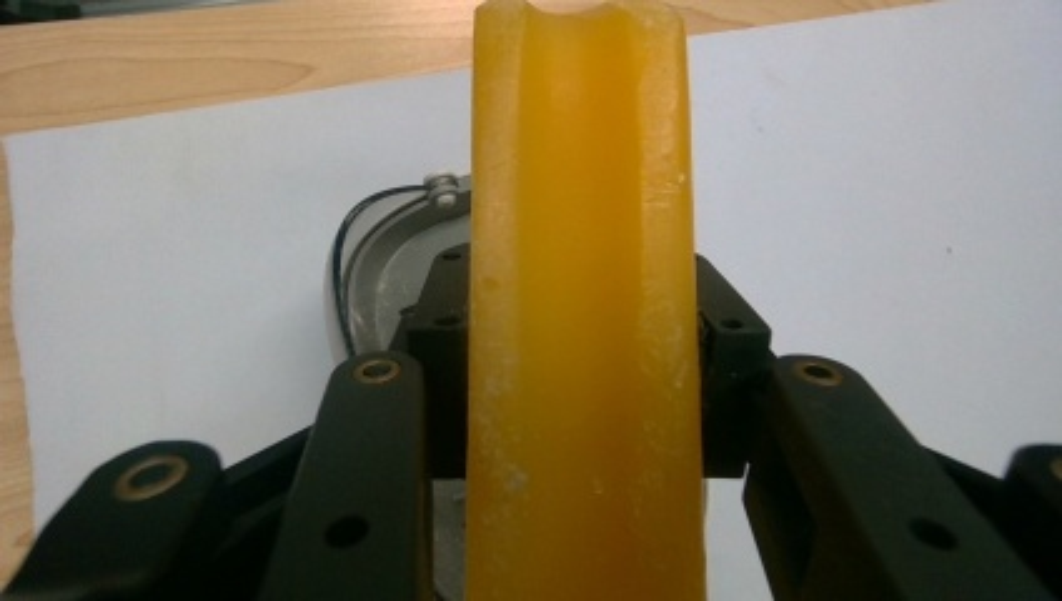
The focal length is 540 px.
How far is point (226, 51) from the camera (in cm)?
22.6
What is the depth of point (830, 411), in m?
0.068
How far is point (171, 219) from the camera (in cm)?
18.6
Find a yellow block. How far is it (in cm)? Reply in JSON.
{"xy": [584, 376], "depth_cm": 7.4}
